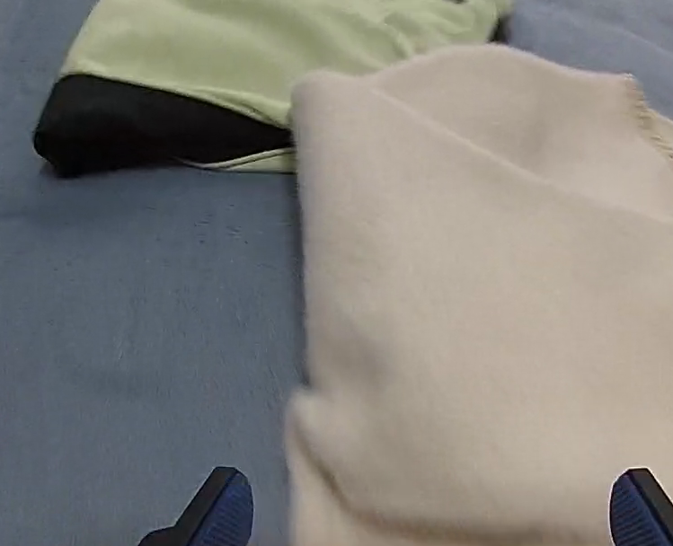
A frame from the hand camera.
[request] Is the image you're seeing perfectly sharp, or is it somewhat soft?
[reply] The image is somewhat soft and blurry, with little fine detail.
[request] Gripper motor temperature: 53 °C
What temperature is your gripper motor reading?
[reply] My gripper motor is reading 53 °C.
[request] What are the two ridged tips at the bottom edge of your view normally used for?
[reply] Gripping and holding objects
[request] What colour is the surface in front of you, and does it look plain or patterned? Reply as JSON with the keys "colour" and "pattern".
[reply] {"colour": "blue-grey", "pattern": "plain"}
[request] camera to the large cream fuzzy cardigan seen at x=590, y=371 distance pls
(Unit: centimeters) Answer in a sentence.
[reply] Along the camera's viewing axis, the large cream fuzzy cardigan seen at x=590, y=371 is 18.7 cm out.
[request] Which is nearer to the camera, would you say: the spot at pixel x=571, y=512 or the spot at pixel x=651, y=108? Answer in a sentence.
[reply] Out of the spot at pixel x=571, y=512 and the spot at pixel x=651, y=108, closest to the camera is the spot at pixel x=571, y=512.
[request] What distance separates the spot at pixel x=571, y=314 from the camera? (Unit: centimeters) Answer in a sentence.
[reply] Along the camera's viewing axis, the spot at pixel x=571, y=314 is 20.3 cm out.
